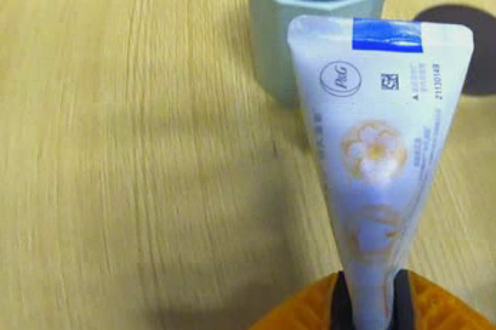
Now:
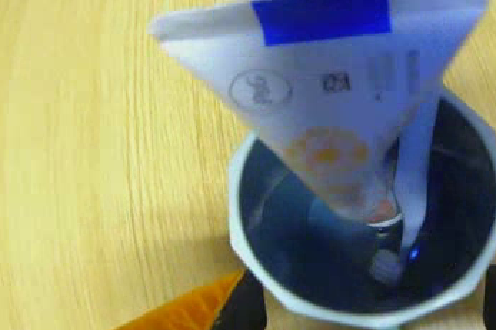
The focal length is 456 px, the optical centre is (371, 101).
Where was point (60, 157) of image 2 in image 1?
[56, 30]
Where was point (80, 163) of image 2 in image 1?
[73, 33]
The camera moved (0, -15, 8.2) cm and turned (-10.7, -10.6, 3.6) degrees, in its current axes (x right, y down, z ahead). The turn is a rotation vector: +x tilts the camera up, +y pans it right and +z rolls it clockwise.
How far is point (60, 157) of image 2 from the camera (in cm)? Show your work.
Same point in image 1: (56, 30)
Lens distortion: too large to triangulate
Depth by eye ≈ 24.4 cm
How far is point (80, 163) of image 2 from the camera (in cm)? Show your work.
Same point in image 1: (73, 33)
Lens distortion: too large to triangulate
Depth by eye ≈ 24.2 cm
